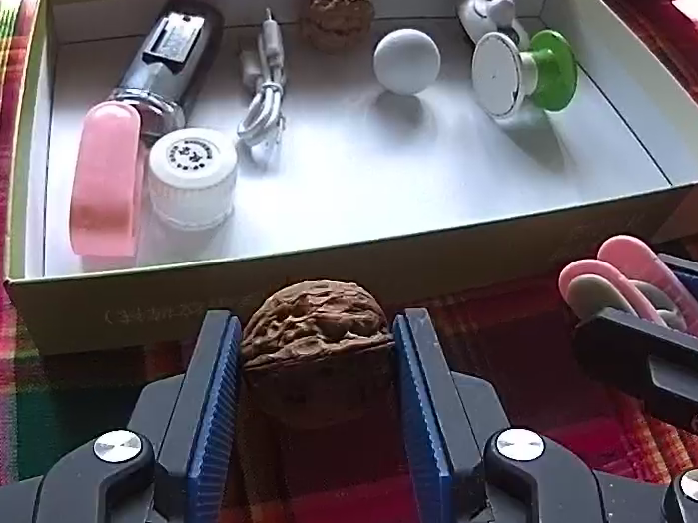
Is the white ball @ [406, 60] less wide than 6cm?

yes

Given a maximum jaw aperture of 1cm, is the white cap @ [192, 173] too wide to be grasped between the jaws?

yes

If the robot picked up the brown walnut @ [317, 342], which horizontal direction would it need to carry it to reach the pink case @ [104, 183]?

left

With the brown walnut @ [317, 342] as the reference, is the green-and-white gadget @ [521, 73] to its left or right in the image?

right

